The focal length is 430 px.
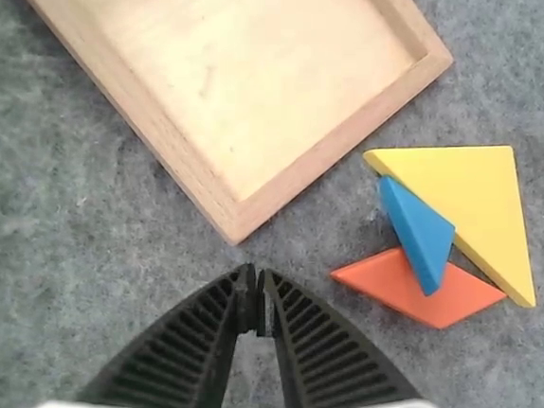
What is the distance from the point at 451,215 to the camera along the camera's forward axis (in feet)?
0.555

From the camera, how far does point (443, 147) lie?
18.4 centimetres

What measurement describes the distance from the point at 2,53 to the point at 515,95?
20.8 centimetres

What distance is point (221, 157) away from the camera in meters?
0.154

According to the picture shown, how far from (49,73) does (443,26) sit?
16.2 centimetres

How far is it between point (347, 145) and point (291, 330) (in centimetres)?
8.2

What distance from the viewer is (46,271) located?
0.136m

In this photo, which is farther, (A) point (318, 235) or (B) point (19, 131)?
(A) point (318, 235)

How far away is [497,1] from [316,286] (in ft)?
0.530

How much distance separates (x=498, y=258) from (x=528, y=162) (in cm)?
5.3

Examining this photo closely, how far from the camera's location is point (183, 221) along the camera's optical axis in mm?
150

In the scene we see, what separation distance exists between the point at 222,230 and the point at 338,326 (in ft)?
0.190

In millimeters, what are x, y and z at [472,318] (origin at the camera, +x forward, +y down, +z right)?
(176, 47, 82)

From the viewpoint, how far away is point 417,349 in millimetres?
167

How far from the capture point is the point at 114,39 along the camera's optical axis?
5.83 inches

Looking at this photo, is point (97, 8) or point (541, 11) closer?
point (97, 8)

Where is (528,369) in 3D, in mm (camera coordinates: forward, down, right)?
(179, 69, 107)

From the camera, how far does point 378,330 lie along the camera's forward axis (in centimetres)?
16.4

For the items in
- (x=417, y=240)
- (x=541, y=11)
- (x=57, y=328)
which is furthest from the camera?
(x=541, y=11)

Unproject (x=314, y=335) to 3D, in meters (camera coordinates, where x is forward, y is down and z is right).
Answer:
(0.100, 0.031, 0.010)

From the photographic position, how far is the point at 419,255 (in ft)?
0.509

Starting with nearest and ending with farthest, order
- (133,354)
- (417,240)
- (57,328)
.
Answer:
(133,354), (57,328), (417,240)
